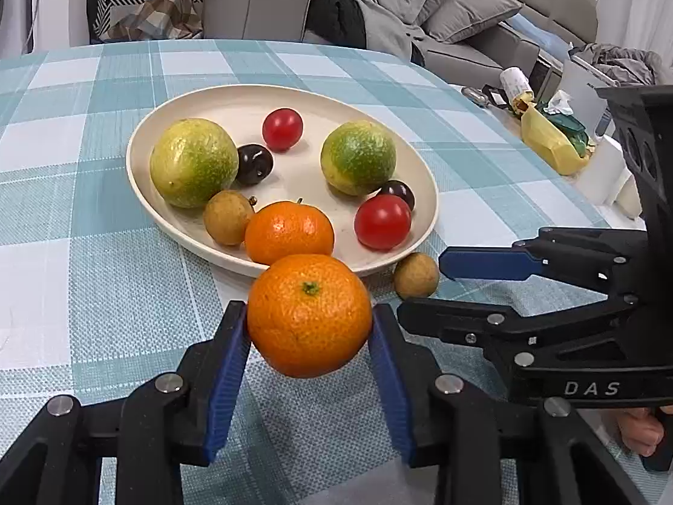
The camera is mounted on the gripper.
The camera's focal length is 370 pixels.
Is the left half of the image free of the part of the teal checked cloth seen at <8, 274>?
(A) no
(B) yes
=> A
Taking x to grow rightward, would the offset dx = x_centre - x_object for the teal checked cloth seen at <8, 274> be negative or positive?
(A) positive
(B) negative
=> A
